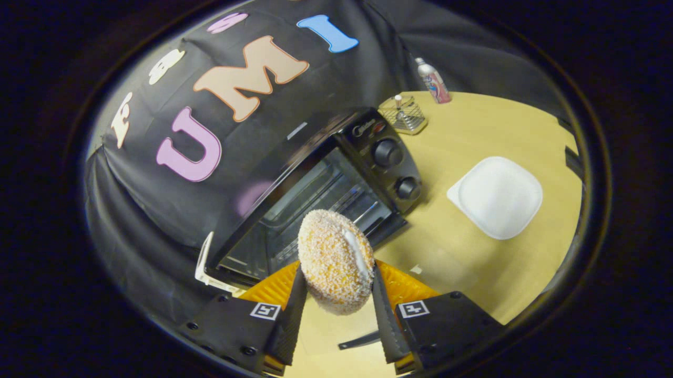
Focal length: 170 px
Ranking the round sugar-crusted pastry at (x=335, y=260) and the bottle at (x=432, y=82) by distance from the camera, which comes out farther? The bottle lies farther out.
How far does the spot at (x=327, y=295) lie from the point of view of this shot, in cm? It's about 10.1cm away.
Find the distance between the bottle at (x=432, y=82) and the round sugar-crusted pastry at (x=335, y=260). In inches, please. I'd say 22.1in.
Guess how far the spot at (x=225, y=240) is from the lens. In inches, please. The spot at (x=225, y=240) sits about 7.3in away.
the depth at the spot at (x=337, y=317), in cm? It's roughly 19.9cm from the lens.
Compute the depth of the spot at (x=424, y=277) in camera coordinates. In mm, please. Its depth is about 179mm.
